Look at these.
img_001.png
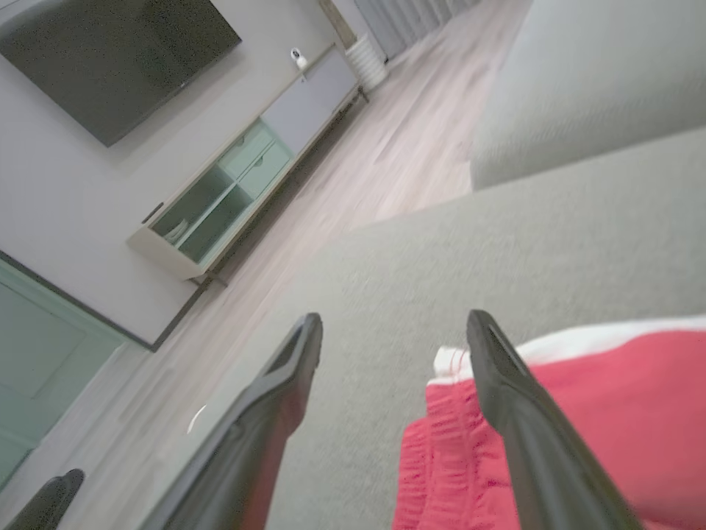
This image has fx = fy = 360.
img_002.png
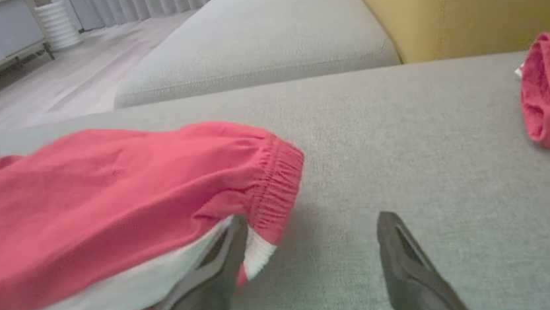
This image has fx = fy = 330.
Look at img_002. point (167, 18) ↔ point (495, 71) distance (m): 3.769
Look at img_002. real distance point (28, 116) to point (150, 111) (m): 1.806
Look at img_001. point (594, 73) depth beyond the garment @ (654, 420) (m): 0.318
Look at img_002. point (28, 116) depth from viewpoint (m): 1.813
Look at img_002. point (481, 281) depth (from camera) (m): 0.138
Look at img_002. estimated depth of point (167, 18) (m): 3.608
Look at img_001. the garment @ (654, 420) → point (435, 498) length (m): 0.081
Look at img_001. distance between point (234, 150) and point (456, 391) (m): 2.366
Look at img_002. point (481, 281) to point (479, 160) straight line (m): 0.092
